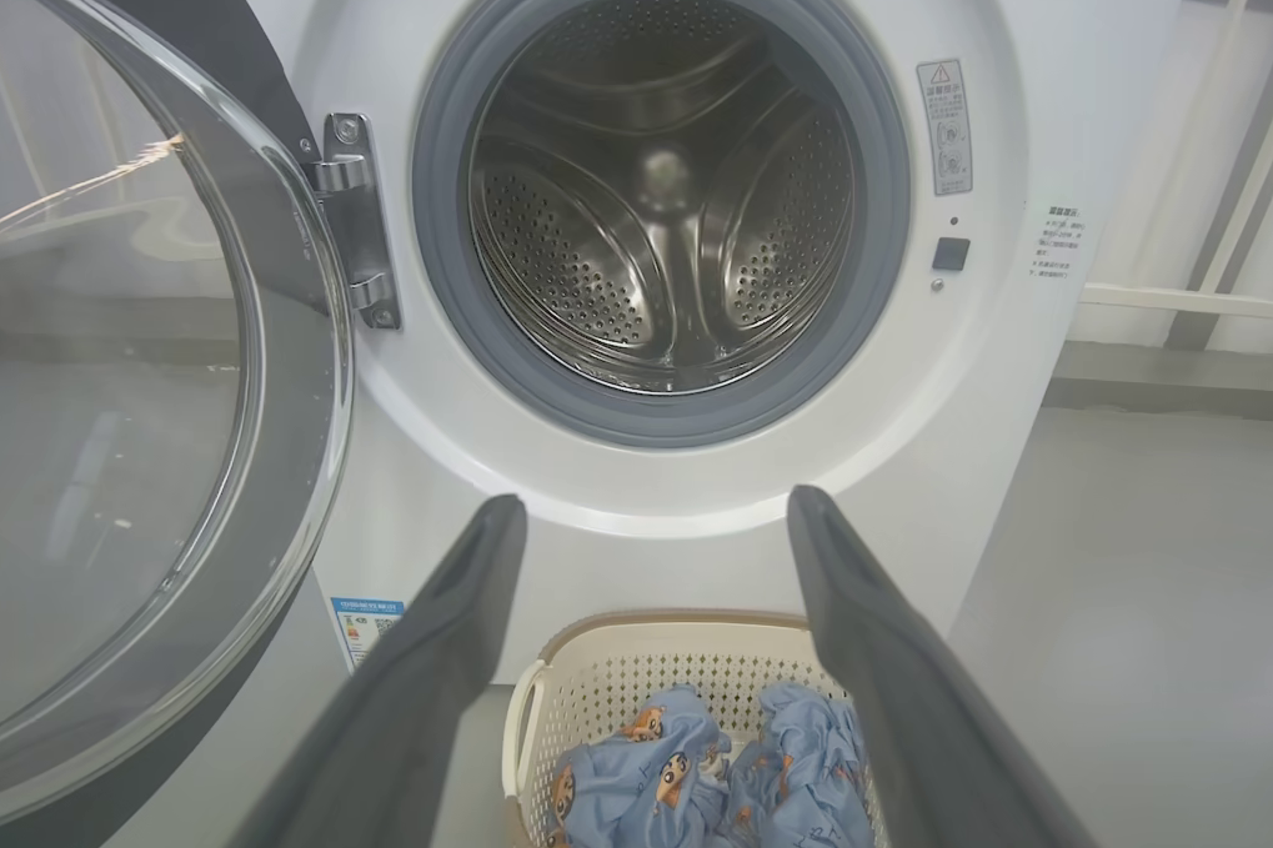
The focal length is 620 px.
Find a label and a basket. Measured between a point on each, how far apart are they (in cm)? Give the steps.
Label: at (942, 71), depth: about 37.9 cm
Basket: at (620, 656), depth: about 57.0 cm
Offset across the image: about 48.4 cm
Depth offset = 57.0 - 37.9 = 19.1 cm
Total distance = sqrt(offset across the image^2 + depth offset^2) = sqrt(48.4^2 + 19.1^2) = 52.0 cm
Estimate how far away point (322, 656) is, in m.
0.658
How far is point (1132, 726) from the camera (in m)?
0.647
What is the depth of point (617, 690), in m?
0.582
